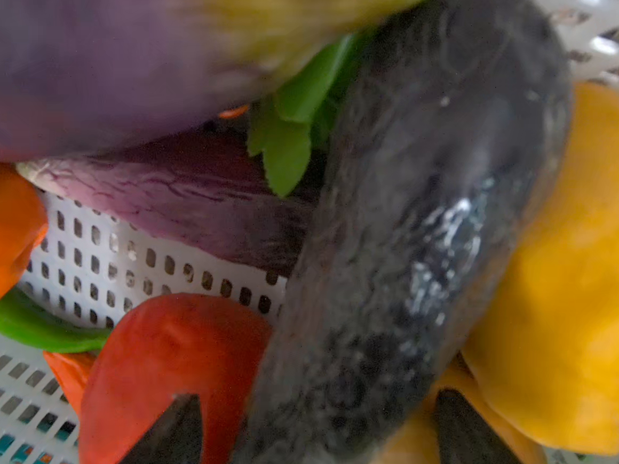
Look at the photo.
Relative to the camera, is the spot at <71, 276> farther off than the spot at <576, 201>? True or false?
true
Relative to the camera, is the spot at <26, 128> farther off than the spot at <168, 352>? True or false?
false
Relative to the camera, is the spot at <499, 321> farther off than the spot at <123, 172>? True or false?
false
